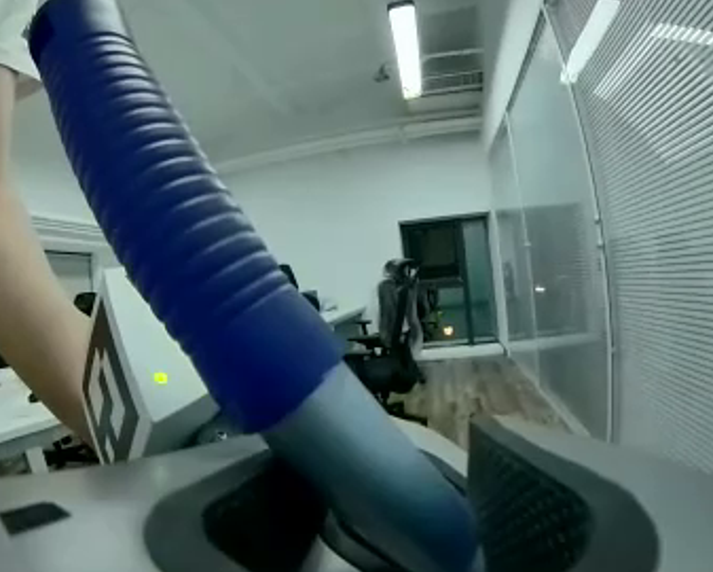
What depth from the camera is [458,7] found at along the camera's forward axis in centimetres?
230.7

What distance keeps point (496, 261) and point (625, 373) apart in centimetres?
272.4

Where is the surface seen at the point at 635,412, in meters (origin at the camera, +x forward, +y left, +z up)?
(0.967, -1.099, -0.531)

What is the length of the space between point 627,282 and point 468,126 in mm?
3052

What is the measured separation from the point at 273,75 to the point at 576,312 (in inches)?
143.91

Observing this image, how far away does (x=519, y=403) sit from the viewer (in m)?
2.180

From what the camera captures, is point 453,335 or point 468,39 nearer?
point 468,39

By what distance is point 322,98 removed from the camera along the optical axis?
3604 millimetres

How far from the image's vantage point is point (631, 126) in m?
0.780

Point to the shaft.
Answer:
[386,484]

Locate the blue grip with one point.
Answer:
(176, 229)

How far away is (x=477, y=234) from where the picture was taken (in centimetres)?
388.4

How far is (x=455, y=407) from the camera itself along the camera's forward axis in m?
2.319

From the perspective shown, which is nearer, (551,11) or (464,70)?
(551,11)

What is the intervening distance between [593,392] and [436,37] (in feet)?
11.338

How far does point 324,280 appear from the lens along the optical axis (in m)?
4.117

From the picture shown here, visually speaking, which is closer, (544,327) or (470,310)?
(544,327)

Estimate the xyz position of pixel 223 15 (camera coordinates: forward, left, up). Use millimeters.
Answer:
(2214, 1248, 2347)

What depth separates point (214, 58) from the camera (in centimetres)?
266.5
